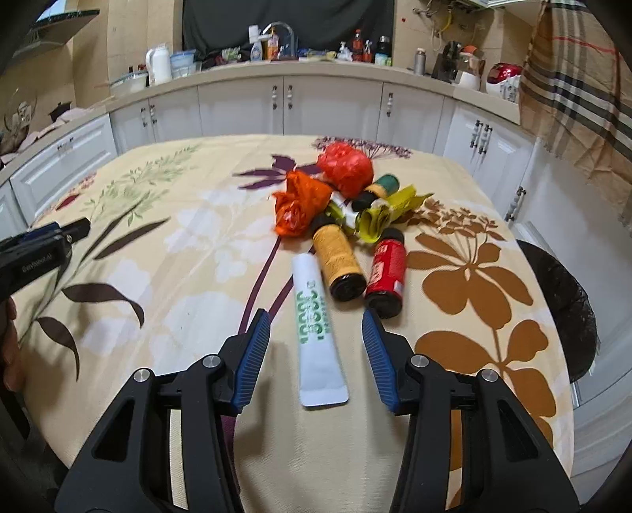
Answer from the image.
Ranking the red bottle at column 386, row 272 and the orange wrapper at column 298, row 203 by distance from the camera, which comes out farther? orange wrapper
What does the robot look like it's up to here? Possibly tidying or picking up small items
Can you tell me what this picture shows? A black gripper with blue-lined fingertips faces a flower-patterned table holding a white tube, small bottles and crumpled colourful wrappers, with white kitchen cabinets behind.
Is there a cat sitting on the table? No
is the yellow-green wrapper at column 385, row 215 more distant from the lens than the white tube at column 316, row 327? Yes.
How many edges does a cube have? Twelve
